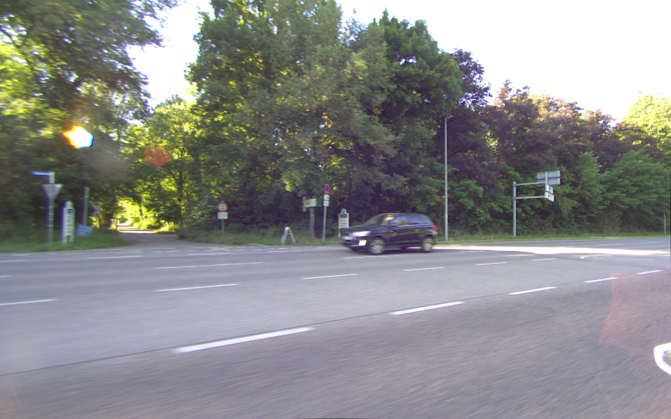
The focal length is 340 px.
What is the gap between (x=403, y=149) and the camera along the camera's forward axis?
22.5 metres

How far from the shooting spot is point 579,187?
34565mm

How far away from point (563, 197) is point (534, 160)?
496 cm

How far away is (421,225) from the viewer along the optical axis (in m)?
14.6

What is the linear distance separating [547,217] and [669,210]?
89.3ft

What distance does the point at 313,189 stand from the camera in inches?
820

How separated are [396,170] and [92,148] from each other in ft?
60.2

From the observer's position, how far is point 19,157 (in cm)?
1684

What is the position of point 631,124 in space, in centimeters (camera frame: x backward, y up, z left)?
(-4404, 1078, -3758)

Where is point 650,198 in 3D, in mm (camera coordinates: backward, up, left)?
(-38385, 1476, -34827)

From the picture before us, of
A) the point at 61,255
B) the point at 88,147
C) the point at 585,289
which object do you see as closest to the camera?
the point at 585,289

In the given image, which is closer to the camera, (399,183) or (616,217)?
(399,183)

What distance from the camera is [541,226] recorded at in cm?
3278

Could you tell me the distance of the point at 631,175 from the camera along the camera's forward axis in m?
37.0

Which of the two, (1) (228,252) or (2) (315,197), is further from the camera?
(2) (315,197)

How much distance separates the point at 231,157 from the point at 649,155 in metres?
50.4

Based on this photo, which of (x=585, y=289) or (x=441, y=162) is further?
(x=441, y=162)

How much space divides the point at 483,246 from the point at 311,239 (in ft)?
32.2

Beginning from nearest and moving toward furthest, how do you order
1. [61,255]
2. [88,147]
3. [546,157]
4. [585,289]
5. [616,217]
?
[585,289]
[61,255]
[88,147]
[546,157]
[616,217]

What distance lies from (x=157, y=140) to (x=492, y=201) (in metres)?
48.2

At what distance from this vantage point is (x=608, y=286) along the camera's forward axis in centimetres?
740

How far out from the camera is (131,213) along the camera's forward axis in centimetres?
7871

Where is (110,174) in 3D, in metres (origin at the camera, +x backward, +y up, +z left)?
(-20.22, 2.10, 13.35)
